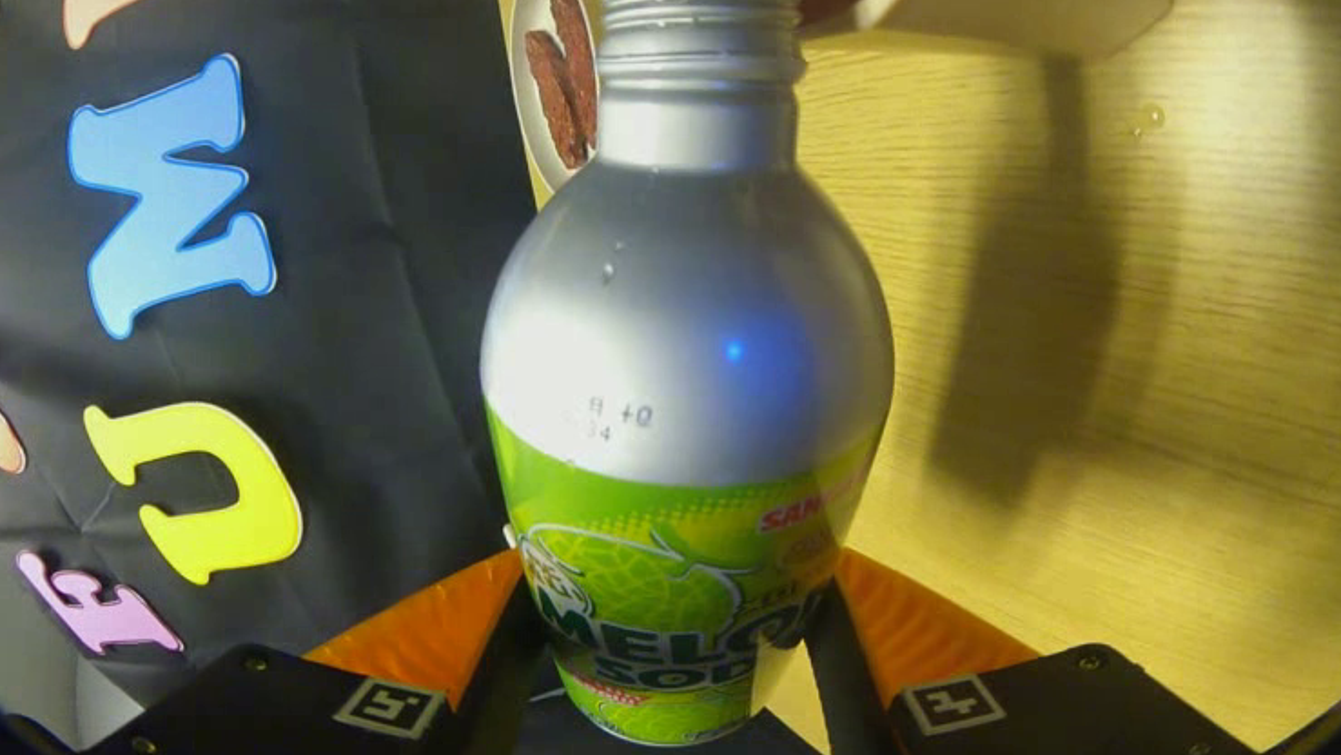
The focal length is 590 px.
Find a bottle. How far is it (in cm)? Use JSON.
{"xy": [688, 345], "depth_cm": 7.2}
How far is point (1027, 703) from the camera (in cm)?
6.0
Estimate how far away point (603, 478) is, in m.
0.078
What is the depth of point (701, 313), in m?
0.073
